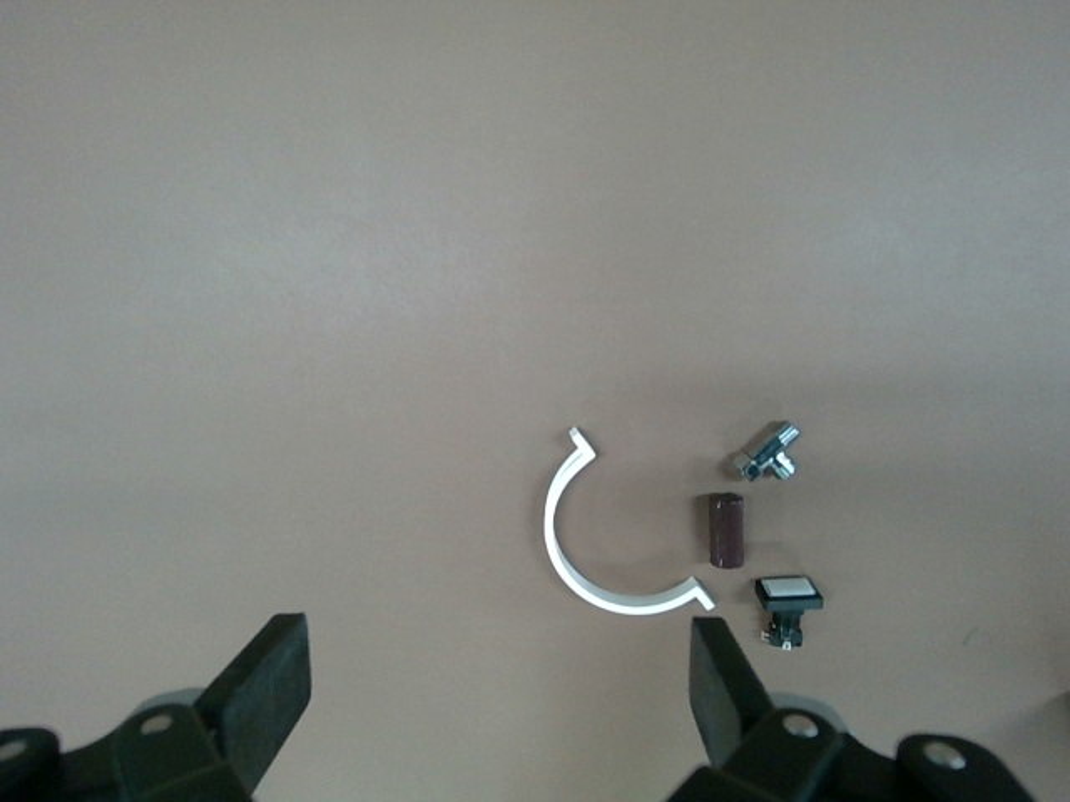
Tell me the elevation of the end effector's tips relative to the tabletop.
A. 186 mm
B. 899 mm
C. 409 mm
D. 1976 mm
C
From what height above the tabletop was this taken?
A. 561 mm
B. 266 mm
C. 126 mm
A
